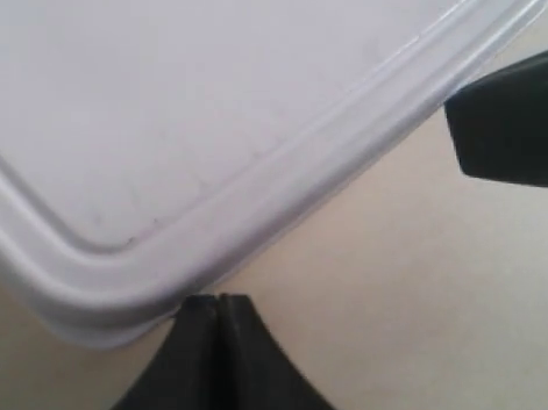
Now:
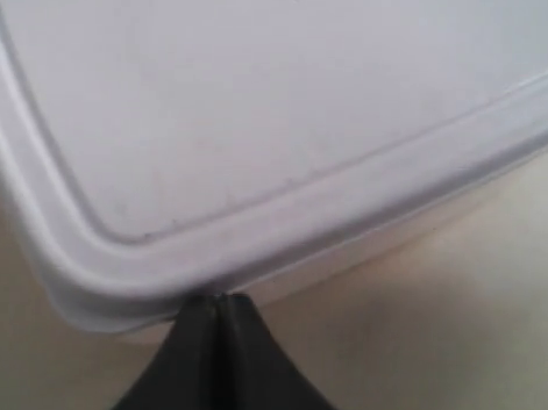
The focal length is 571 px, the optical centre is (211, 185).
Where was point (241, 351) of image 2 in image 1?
on the gripper
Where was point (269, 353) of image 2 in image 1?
on the gripper
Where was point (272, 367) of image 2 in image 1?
on the gripper
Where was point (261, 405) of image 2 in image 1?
on the gripper
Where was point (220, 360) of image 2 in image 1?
on the gripper
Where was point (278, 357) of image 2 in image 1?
on the gripper
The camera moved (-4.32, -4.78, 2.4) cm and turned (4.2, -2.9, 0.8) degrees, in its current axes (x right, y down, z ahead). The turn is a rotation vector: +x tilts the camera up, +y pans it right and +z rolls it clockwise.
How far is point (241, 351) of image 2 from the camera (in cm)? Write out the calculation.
Match in image 1: it moves with the camera, so can't triangulate
Depth by eye ≈ 9.1 cm
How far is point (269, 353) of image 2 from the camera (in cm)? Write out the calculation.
Match in image 1: it moves with the camera, so can't triangulate
Depth by eye ≈ 9.1 cm
